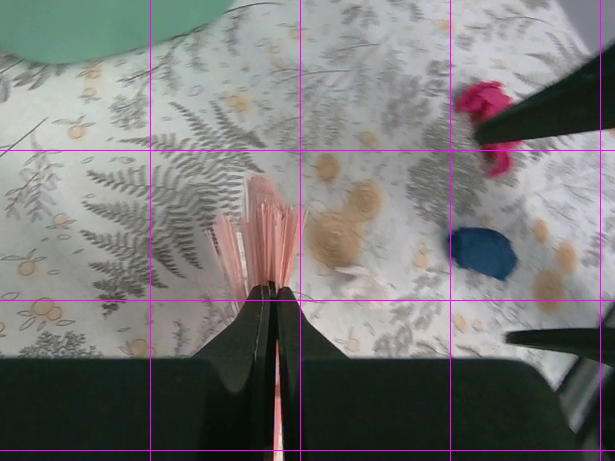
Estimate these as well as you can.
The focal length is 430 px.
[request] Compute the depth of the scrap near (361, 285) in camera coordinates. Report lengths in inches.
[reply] 12.3 in
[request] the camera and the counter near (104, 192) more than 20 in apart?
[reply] No
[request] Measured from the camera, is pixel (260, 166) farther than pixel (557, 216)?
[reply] No
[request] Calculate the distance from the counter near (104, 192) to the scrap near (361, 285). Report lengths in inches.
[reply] 7.3 in
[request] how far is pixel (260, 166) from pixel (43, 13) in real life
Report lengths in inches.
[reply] 6.4 in
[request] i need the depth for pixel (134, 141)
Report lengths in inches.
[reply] 10.8 in
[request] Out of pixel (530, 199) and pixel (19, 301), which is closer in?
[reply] Pixel (19, 301)
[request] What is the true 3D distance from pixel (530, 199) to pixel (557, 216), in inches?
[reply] 1.5 in
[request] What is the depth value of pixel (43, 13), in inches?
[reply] 9.9 in
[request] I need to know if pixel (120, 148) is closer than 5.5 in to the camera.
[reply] No
